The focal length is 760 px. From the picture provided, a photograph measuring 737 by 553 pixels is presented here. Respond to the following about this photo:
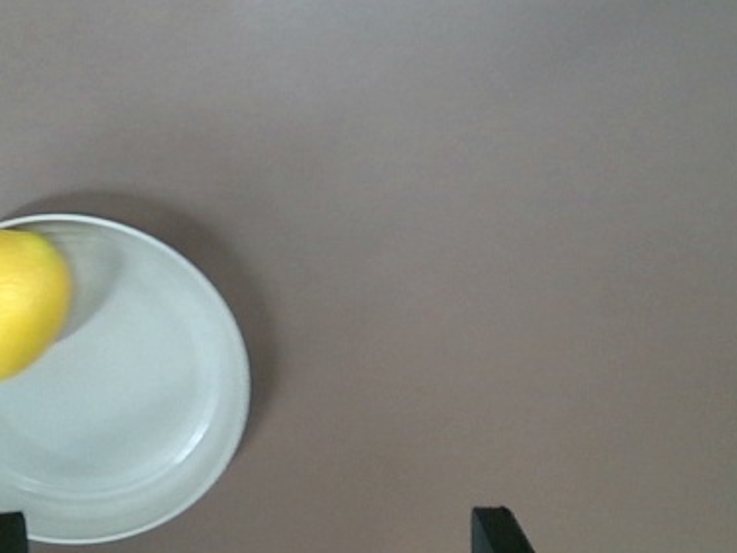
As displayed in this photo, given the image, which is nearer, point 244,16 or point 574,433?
point 244,16

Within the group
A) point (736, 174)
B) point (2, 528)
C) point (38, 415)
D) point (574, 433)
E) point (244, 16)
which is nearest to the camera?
point (2, 528)

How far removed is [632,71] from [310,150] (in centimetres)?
18.7

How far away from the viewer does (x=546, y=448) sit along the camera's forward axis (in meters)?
0.50

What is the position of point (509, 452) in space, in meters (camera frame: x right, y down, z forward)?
(0.089, 0.112, 0.497)

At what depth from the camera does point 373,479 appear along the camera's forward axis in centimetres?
48.7

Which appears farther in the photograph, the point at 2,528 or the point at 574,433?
the point at 574,433

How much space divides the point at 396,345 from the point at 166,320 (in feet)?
0.45

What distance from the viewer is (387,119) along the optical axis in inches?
16.53

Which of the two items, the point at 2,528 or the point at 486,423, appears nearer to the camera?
the point at 2,528

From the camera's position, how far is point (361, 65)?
40.8 centimetres

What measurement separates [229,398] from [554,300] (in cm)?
20.4

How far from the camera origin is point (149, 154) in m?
0.40

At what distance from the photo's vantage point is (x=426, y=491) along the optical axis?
1.626ft

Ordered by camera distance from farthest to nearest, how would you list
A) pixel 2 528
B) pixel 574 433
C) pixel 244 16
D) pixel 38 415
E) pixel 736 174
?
pixel 574 433, pixel 736 174, pixel 38 415, pixel 244 16, pixel 2 528

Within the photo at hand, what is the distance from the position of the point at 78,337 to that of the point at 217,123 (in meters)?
0.15

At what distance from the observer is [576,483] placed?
0.51m

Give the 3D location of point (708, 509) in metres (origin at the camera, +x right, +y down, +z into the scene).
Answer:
(0.228, 0.156, 0.534)

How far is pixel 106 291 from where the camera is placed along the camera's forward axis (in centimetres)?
41.5

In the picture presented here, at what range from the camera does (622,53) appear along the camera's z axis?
1.410 ft

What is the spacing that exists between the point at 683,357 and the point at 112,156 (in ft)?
1.21

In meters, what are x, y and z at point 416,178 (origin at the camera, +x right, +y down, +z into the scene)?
(0.026, -0.056, 0.432)

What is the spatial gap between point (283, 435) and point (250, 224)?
13.5 cm
